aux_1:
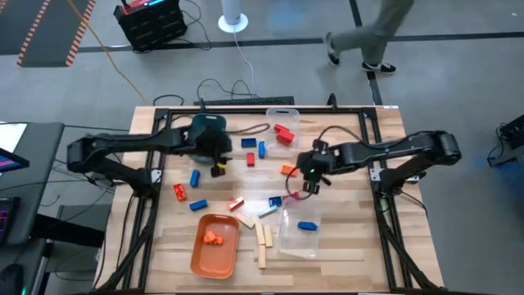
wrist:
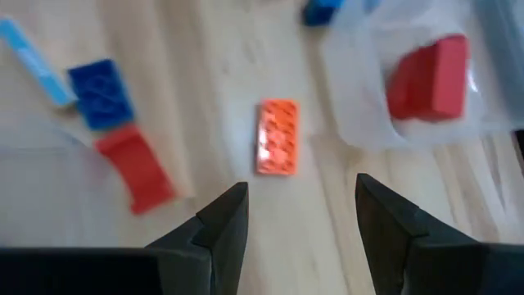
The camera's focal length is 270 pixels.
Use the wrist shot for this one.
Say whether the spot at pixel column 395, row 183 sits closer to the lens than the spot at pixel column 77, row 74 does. No.
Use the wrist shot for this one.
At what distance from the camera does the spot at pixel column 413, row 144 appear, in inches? Roughly 10.6 inches.
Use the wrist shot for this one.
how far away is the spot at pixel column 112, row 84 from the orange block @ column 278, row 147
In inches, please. Roughly 5.4 inches.
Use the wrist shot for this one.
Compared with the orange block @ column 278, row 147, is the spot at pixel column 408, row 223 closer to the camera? Yes.
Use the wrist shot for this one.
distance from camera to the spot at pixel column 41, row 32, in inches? Roughly 8.4 inches.
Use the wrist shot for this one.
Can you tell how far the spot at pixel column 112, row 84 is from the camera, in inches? Roughly 7.9 inches.
